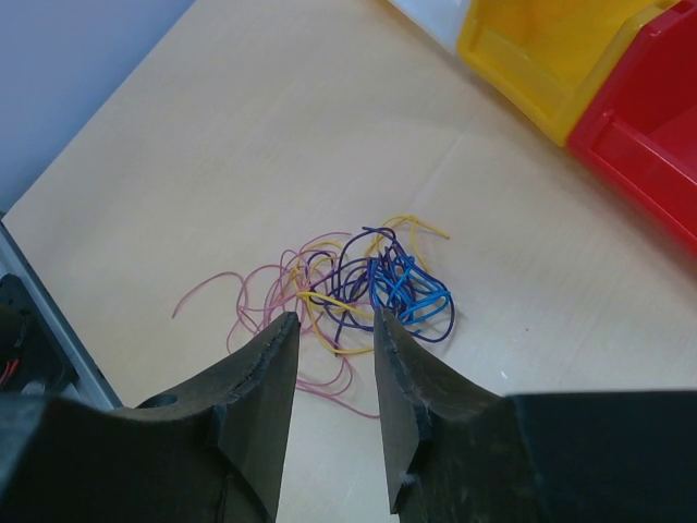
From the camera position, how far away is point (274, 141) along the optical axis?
39.9cm

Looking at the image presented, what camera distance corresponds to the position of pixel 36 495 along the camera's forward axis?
1.23 inches

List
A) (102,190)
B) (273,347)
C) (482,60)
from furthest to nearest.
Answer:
(102,190), (482,60), (273,347)

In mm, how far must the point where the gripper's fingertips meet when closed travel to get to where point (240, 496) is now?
81

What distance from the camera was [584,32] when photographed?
306 millimetres

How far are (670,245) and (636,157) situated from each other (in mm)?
55

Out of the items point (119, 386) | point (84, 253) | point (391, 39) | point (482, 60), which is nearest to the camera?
point (482, 60)

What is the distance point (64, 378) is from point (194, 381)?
1.176 feet

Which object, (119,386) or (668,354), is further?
(119,386)

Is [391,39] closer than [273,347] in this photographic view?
No

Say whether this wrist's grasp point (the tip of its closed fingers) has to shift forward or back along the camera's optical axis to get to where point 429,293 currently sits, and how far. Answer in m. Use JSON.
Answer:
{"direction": "forward", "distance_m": 0.116}

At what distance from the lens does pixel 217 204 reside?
0.39 meters

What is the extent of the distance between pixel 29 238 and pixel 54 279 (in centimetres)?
10.5

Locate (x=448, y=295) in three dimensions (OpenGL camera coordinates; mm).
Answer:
(57, -18, -253)

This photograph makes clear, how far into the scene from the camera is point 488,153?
30.0 centimetres

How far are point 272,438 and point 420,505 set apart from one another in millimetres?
43

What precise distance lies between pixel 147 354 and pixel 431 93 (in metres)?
0.31

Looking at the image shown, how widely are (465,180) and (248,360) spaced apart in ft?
0.78

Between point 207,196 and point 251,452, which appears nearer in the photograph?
point 251,452

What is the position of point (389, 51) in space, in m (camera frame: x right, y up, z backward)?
(0.035, 0.195, -0.391)

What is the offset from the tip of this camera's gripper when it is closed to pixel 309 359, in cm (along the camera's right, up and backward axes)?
(-2.2, -4.3, -13.6)

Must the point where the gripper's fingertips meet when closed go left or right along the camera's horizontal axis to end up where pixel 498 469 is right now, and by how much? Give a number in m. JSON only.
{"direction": "right", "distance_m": 0.017}

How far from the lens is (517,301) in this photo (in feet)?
0.81

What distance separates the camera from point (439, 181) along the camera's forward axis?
30.6cm

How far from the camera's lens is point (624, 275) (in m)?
0.23

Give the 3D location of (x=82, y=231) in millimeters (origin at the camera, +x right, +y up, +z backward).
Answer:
(-294, 36, -467)

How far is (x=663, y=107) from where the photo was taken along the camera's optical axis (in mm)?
234
